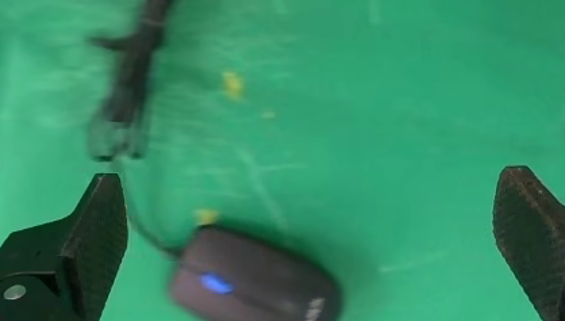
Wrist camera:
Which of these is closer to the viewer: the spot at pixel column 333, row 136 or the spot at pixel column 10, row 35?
Of the spot at pixel column 333, row 136 and the spot at pixel column 10, row 35, the lower depth value goes to the spot at pixel column 10, row 35.
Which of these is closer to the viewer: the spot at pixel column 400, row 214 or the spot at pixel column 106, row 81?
Of the spot at pixel column 400, row 214 and the spot at pixel column 106, row 81, the lower depth value goes to the spot at pixel column 106, row 81.
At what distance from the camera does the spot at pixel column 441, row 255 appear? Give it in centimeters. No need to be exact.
Relative to the camera, the spot at pixel column 441, row 255 sits at a depth of 39 centimeters.
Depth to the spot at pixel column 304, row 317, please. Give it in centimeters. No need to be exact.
From the lens, the spot at pixel column 304, row 317 is about 34 centimeters away.
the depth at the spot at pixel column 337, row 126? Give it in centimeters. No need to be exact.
Seen from the camera, the spot at pixel column 337, row 126 lies at a depth of 35 centimeters.
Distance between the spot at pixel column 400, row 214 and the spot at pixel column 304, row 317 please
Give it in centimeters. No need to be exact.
The Euclidean distance from the spot at pixel column 400, row 214 to the spot at pixel column 304, row 317 measures 9 centimeters.
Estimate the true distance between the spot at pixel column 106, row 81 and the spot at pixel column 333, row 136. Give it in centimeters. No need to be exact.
The vector from the spot at pixel column 106, row 81 to the spot at pixel column 333, row 136 has a length of 13 centimeters.
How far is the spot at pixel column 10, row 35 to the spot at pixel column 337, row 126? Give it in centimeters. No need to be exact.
Measured in 3D, the distance from the spot at pixel column 10, row 35 to the spot at pixel column 337, row 126 is 18 centimeters.
